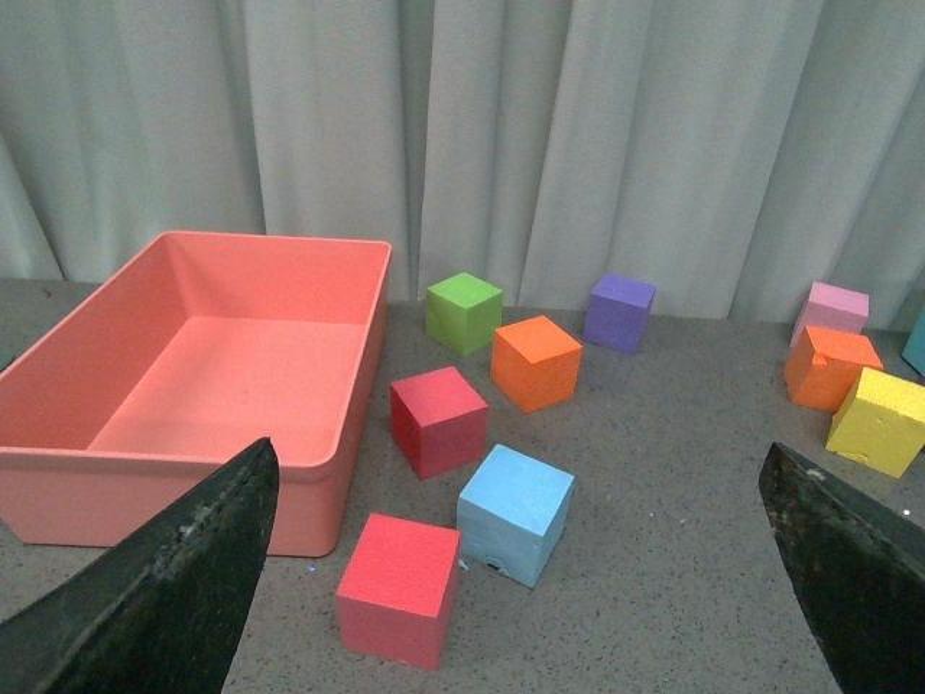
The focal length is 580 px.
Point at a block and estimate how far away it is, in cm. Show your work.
Location: (396, 592)
Endpoints: (380, 656), (413, 523)
Apparent size = √((413 - 380)² + (656 - 523)²) = 137 px
Physical size ≈ 8.0 cm
Depth = focal length · physical size / apparent size = 580 · 8.0 / 137 = 33.9 cm
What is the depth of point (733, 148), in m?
0.601
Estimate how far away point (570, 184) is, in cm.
63.2
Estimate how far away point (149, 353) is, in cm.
57.5
